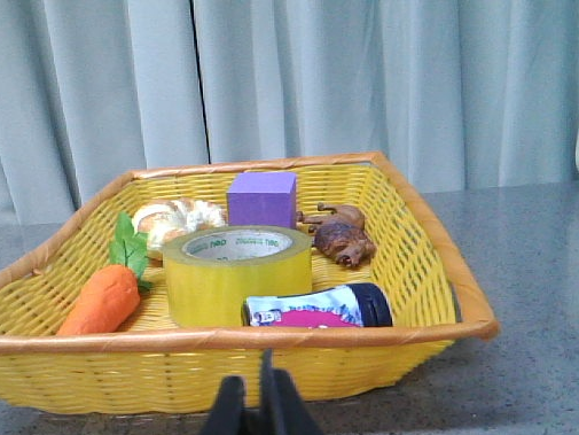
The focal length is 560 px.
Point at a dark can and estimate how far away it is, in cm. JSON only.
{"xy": [319, 308], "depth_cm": 30.6}
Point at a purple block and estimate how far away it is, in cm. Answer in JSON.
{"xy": [261, 199], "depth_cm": 51.1}
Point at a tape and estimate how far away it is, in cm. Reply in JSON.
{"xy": [236, 274], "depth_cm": 37.0}
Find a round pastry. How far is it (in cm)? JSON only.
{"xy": [179, 217], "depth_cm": 54.0}
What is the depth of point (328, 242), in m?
0.485
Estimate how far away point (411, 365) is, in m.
0.281
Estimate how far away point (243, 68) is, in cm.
72.9
